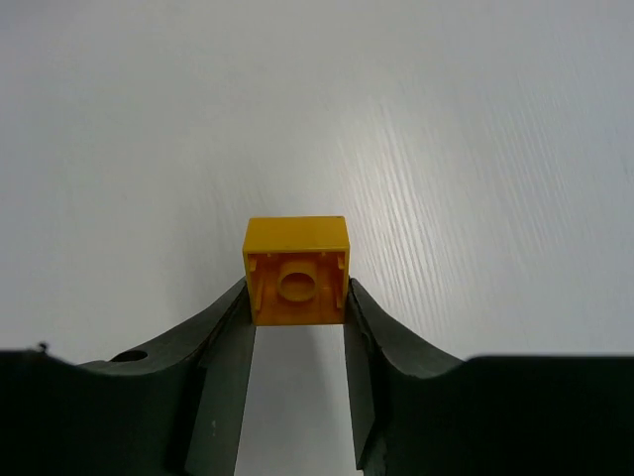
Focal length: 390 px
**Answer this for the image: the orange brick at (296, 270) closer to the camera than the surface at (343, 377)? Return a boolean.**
True

